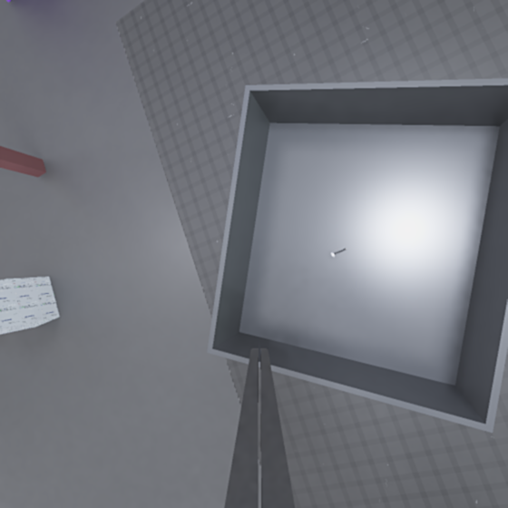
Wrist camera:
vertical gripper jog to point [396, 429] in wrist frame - down: 23.6 centimetres
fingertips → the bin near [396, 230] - 28.8 centimetres
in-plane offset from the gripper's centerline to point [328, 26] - right: 8.3 centimetres, up: 18.6 centimetres
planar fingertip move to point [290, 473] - right: 4.1 centimetres, down: 31.9 centimetres
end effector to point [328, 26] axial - 36.2 centimetres
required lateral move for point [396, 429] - right
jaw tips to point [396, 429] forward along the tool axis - 16.0 centimetres
